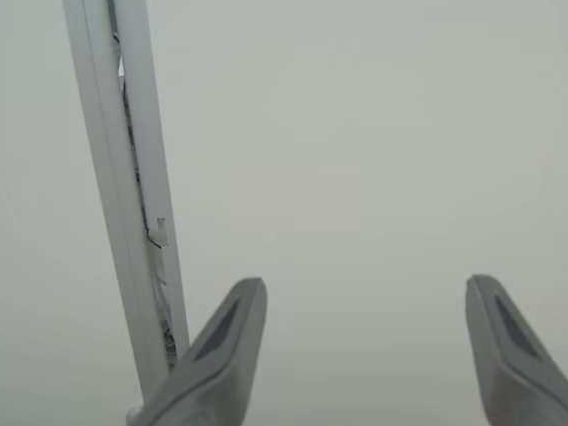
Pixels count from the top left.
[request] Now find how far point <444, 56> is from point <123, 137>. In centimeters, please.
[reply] 36.1
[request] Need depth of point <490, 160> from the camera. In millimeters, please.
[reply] 561
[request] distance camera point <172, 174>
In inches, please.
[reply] 23.2
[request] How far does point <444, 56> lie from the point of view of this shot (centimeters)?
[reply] 51.5
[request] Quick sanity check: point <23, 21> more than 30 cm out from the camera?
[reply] Yes
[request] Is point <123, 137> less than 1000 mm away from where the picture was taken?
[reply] Yes
